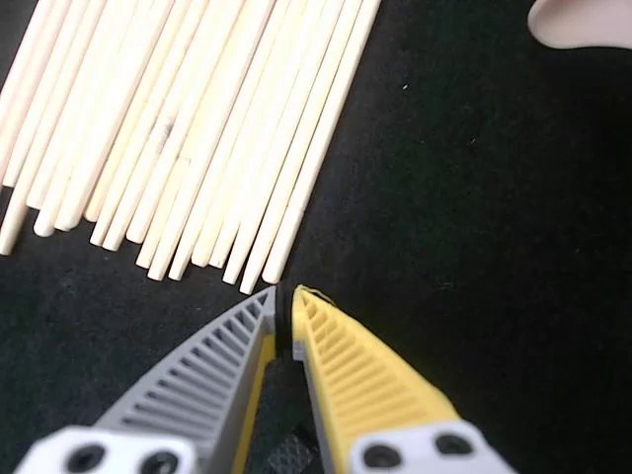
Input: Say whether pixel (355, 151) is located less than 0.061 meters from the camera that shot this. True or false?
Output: False
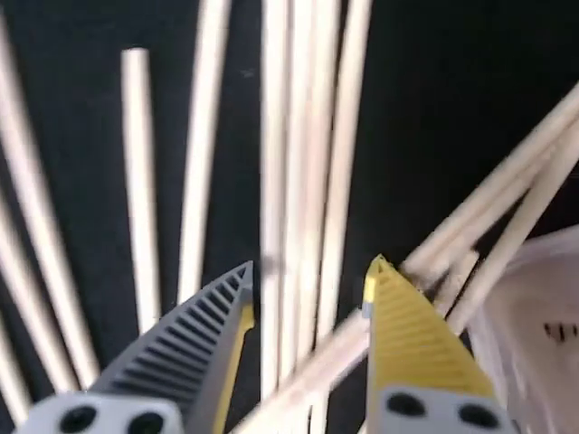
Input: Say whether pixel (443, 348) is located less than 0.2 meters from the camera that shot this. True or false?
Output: True
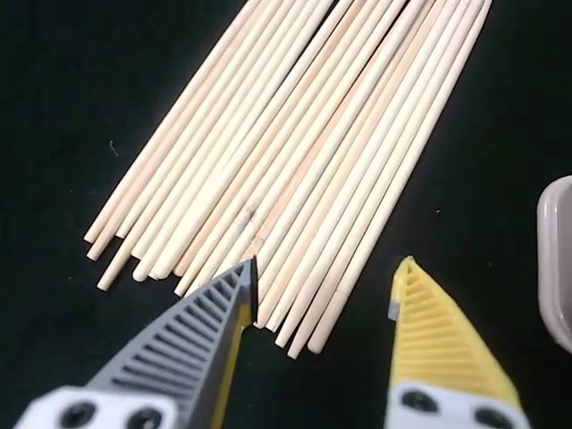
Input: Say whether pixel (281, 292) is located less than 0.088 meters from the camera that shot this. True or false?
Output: False
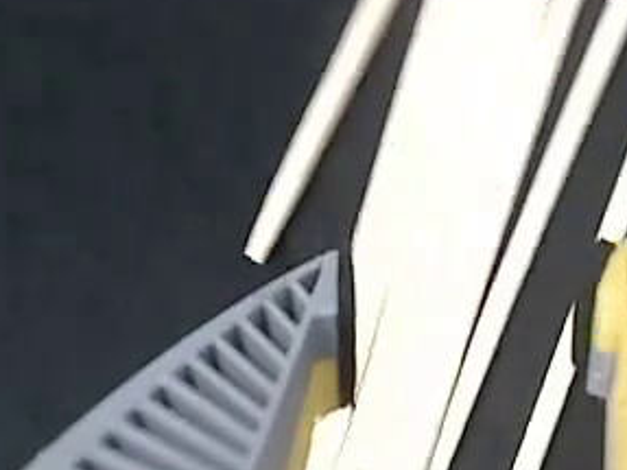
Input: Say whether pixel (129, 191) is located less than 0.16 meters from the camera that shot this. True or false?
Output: False
